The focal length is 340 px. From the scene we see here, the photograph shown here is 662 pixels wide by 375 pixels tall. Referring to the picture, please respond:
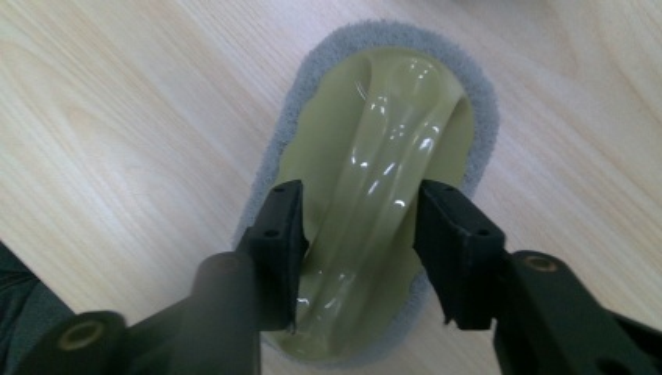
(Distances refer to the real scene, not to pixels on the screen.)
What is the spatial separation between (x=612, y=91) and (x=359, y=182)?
4.88 inches

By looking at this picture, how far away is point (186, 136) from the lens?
153 millimetres

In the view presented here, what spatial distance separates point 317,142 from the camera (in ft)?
0.376

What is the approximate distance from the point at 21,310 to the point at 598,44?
1.382 ft

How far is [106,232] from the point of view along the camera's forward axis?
0.526 ft

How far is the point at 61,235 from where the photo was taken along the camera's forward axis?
16.2cm

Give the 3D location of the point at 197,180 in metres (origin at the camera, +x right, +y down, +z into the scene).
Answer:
(-0.061, -0.003, 0.155)

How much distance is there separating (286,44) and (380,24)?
0.040 metres

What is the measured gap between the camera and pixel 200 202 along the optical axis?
156 mm

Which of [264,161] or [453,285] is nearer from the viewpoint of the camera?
[453,285]

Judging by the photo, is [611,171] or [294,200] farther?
[611,171]

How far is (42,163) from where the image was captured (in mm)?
158

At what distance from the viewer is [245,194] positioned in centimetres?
15.4

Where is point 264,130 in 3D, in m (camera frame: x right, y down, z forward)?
(-0.029, -0.025, 0.150)

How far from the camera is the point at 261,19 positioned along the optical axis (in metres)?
0.145

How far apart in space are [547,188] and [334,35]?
0.113 m

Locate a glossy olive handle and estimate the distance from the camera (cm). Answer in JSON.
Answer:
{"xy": [375, 180], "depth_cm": 9.5}

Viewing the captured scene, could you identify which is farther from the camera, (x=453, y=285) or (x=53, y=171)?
(x=53, y=171)
